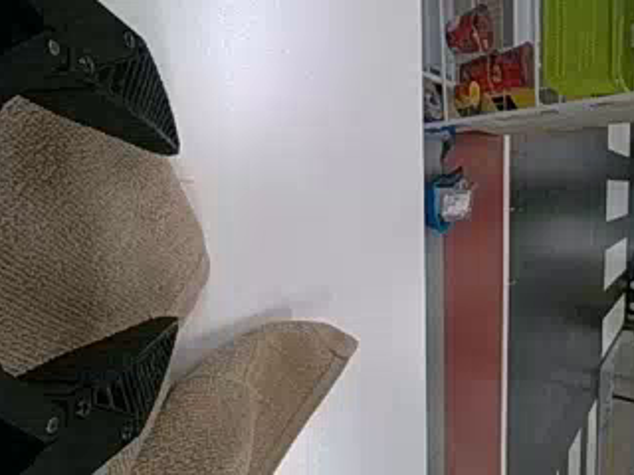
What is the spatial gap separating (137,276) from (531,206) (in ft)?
11.421

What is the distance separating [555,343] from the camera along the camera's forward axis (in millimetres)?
3826

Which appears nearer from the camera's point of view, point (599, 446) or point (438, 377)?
point (438, 377)

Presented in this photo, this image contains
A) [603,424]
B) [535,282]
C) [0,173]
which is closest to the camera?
[0,173]

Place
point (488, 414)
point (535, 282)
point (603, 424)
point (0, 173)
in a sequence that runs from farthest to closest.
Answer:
point (603, 424) > point (535, 282) > point (488, 414) > point (0, 173)

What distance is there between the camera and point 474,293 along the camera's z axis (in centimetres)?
251.3

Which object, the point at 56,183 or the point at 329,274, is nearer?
the point at 56,183

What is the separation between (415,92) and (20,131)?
32.0cm

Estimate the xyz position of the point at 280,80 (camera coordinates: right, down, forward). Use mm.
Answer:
(-24, -105, 285)

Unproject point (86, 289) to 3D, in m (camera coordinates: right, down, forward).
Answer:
(-0.106, 0.024, 0.201)

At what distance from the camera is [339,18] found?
0.322 m

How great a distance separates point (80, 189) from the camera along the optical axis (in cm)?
19.6

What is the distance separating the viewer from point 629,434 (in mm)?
6975

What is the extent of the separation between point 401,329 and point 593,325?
19.089ft

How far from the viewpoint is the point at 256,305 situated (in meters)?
0.282

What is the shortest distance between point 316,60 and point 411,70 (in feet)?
0.412

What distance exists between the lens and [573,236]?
418.5 centimetres

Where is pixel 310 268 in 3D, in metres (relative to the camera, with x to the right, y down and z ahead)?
(-0.005, 0.022, 0.315)

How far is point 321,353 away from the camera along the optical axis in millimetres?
264

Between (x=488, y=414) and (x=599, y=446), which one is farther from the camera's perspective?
(x=599, y=446)

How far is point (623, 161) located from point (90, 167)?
7.837 m

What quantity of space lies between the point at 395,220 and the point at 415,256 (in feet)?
0.159

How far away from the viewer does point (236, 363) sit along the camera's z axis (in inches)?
9.54
